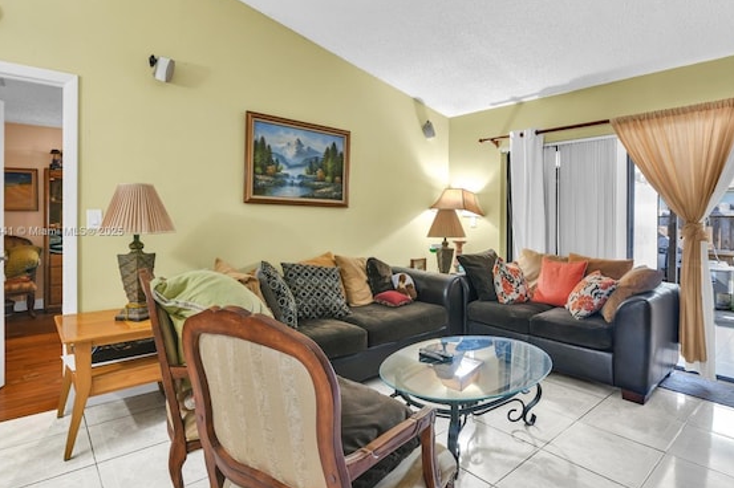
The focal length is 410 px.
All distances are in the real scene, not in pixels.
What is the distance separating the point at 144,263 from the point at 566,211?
3672mm

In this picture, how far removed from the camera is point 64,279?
2.70m

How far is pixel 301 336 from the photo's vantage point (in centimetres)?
86

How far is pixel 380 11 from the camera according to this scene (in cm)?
298

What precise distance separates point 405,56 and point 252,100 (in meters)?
1.39

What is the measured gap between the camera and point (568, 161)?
395 cm

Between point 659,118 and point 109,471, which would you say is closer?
point 109,471

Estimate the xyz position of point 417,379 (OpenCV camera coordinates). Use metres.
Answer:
(0.25, 0.66, 2.02)

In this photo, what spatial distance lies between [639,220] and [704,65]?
1.30 metres

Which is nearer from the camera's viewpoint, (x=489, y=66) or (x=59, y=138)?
(x=489, y=66)

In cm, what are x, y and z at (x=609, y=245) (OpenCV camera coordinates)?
(224, 2, 372)

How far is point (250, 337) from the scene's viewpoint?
3.13 ft

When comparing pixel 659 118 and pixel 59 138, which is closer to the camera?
pixel 659 118

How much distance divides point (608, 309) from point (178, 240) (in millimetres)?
3118

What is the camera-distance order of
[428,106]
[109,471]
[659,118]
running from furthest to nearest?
[428,106] → [659,118] → [109,471]

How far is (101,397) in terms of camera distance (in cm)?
284

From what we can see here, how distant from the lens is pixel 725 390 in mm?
2875

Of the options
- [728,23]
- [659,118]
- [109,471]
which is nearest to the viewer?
[109,471]

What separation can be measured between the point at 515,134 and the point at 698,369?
8.30 feet

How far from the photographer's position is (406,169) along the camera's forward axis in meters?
4.49

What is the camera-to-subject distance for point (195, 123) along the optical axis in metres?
3.05

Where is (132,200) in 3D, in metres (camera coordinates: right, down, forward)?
(-1.34, -0.25, 2.39)

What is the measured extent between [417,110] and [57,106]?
3.81m
